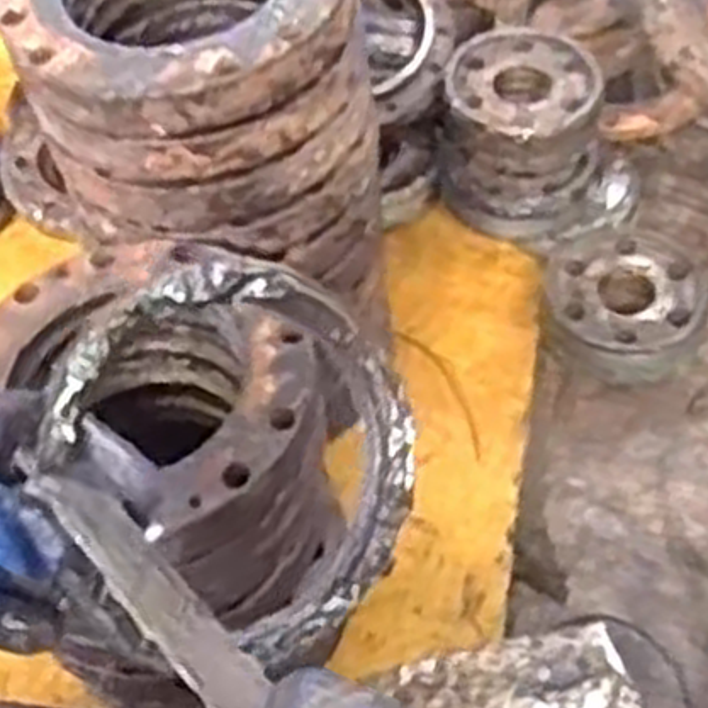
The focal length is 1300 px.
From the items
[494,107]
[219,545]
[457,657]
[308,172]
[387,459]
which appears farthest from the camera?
[494,107]

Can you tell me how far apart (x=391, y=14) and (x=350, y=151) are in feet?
1.176

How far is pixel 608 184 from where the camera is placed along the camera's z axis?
1.040 meters

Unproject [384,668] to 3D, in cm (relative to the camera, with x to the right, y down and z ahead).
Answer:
(2.0, 20.1, 84.8)

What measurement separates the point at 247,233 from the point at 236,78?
0.391ft

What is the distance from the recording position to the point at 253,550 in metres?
0.692

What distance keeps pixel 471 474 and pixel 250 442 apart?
0.315 meters

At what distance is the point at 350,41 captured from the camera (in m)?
0.730

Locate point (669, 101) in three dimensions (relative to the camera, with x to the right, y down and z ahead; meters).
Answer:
(0.258, -0.207, 1.050)

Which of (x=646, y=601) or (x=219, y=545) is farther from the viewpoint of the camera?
(x=646, y=601)

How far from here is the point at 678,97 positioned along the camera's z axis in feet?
3.421

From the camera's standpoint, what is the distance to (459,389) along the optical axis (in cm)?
98.7

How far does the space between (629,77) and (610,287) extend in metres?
0.245

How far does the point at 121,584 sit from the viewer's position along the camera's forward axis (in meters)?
0.390

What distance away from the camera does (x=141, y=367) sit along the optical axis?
793 mm

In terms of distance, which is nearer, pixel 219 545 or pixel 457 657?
pixel 219 545

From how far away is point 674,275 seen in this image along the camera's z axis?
98.9 centimetres

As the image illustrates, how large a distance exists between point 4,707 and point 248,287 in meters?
0.504

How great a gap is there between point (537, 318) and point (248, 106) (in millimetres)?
396

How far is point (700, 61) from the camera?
1.020 m

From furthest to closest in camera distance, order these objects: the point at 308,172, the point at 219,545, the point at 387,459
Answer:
1. the point at 308,172
2. the point at 219,545
3. the point at 387,459

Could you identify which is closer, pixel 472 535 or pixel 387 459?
pixel 387 459

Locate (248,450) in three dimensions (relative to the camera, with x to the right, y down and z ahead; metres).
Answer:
(-0.053, 0.048, 0.658)
